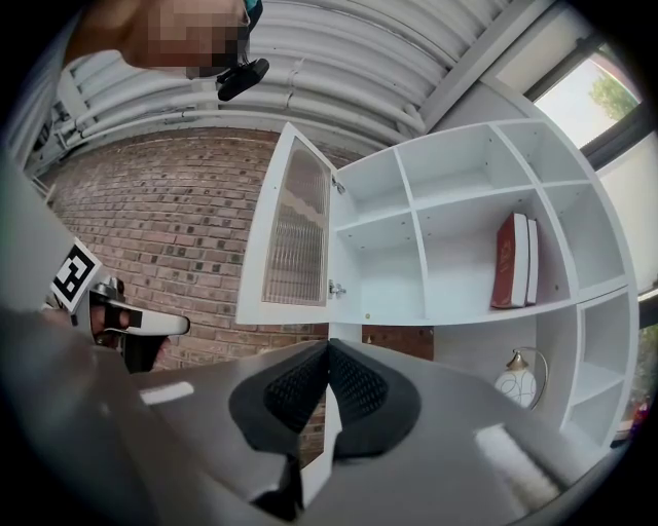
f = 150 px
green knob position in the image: no green knob in view
3D dist the spot at (251,318) to the door seen at (293,232) (centimetres): 23.5
